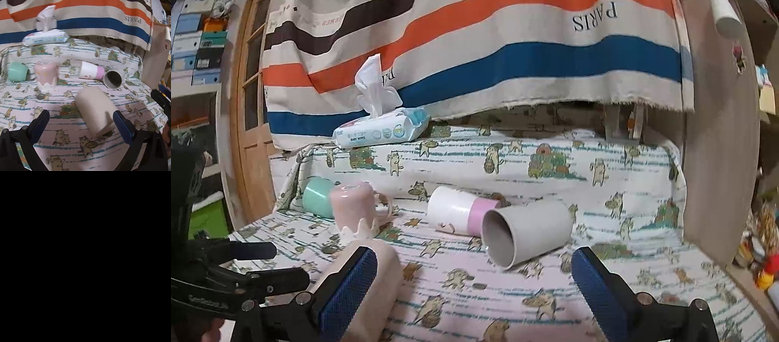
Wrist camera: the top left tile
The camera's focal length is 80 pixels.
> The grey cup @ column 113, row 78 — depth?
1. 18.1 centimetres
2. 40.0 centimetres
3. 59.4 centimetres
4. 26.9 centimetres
2
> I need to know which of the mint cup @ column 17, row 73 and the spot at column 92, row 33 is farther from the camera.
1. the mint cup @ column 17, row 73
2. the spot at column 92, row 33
2
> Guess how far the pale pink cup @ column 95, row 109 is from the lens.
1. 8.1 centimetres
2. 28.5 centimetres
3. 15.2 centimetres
3
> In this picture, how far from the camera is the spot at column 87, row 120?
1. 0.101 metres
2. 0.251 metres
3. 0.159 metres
3
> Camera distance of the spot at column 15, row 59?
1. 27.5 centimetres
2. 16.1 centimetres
1
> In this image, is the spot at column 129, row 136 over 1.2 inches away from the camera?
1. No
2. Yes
2
